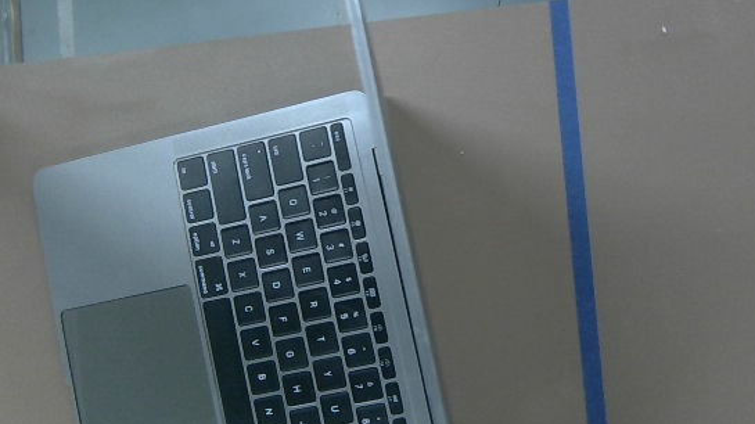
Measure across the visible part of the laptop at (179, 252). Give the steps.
Real size ~ 21.1 cm
Edge pixels: (49, 279), (400, 207)
Size in pixels = sqrt((400 - 49)**2 + (279 - 207)**2) = 358 px
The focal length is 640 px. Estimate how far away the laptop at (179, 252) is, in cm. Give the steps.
Distance from the camera = focal length * real size / size in pixels = 640 * 21.1 / 358 = 37.7 cm
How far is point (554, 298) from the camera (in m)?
0.344
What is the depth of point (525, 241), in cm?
34.7
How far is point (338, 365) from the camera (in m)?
0.346
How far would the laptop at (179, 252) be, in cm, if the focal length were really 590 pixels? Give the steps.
Distance from the camera = focal length * real size / size in pixels = 590 * 21.1 / 358 = 34.8 cm
